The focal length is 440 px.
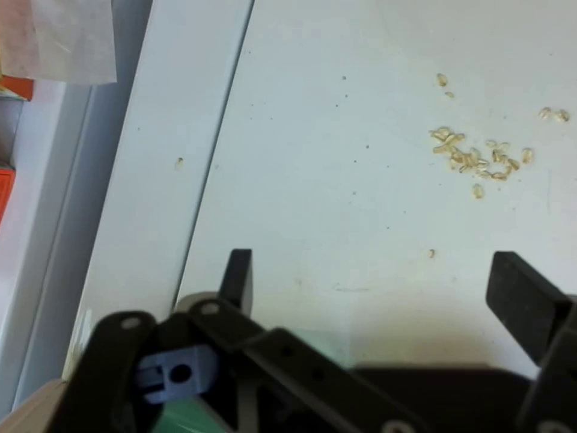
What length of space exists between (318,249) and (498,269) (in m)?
0.206

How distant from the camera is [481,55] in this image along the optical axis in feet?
1.063

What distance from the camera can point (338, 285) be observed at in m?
0.351

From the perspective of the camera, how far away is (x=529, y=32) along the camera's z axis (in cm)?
31.7

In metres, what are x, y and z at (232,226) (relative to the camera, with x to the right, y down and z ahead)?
(-0.047, 0.008, 0.370)

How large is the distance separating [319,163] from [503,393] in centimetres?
27.5

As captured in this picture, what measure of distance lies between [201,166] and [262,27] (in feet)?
0.409

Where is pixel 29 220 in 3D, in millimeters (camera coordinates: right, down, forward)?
(-242, 4, 410)

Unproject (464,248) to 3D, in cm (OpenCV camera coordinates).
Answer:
(13.1, 2.4, 32.9)

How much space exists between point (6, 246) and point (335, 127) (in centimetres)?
32.4

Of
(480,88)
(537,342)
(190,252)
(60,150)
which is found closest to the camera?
(537,342)

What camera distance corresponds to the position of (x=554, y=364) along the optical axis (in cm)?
8.8

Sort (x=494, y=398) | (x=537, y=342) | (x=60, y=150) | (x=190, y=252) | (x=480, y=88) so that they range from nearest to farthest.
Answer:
(x=494, y=398) < (x=537, y=342) < (x=480, y=88) < (x=190, y=252) < (x=60, y=150)

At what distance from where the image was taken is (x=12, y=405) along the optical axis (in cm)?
45.8

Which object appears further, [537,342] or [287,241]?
[287,241]

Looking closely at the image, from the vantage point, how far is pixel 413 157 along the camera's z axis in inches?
13.19

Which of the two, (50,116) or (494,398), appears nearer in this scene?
(494,398)

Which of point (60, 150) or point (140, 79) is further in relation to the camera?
point (60, 150)

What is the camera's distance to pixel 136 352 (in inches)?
3.79

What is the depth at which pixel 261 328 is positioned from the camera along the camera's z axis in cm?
10.5

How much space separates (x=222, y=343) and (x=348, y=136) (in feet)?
0.883

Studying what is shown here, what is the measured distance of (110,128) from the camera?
0.446 meters

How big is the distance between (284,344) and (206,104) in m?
0.312
